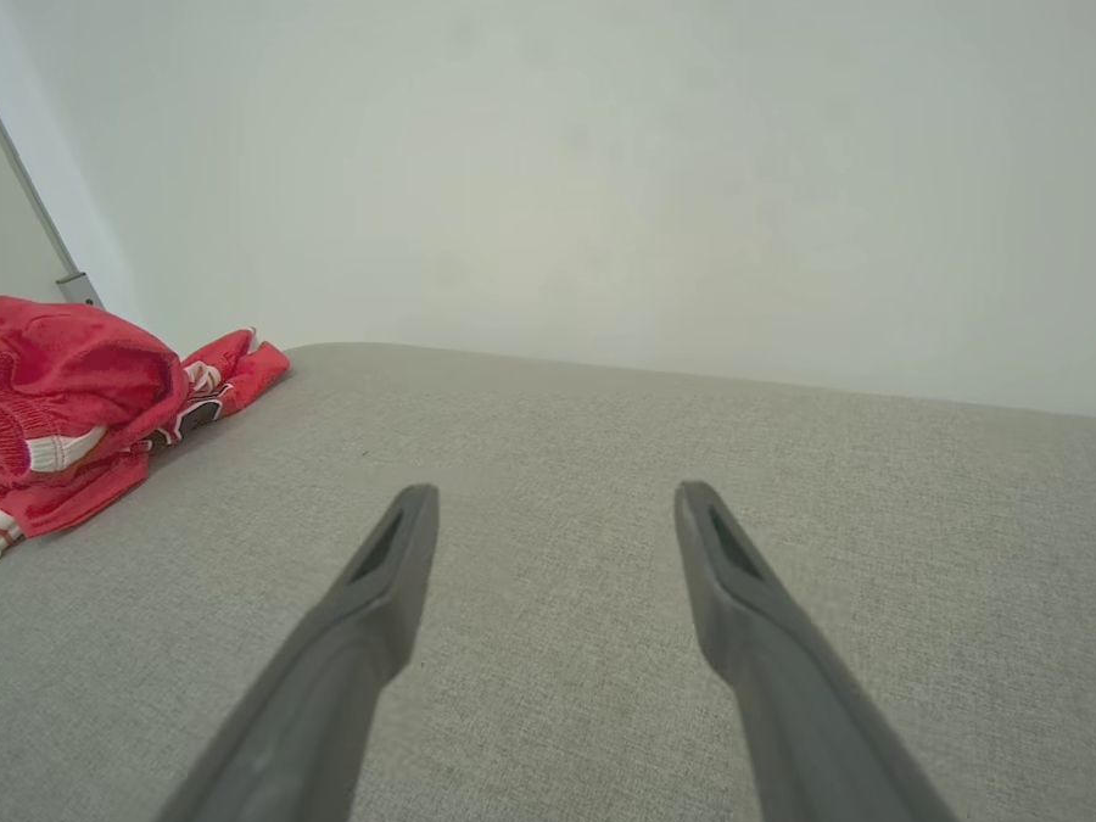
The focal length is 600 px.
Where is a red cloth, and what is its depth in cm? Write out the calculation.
Pixel: (76, 385)
Edge pixels: (20, 527), (89, 305)
Apparent size = √((89 − 20)² + (527 − 305)²) = 232 px
True size ≈ 13.7 cm
Depth = focal length × true size / apparent size = 600 × 13.7 / 232 = 35.4 cm
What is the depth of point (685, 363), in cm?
58.4
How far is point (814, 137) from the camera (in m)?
0.44
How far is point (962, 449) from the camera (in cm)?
30.8
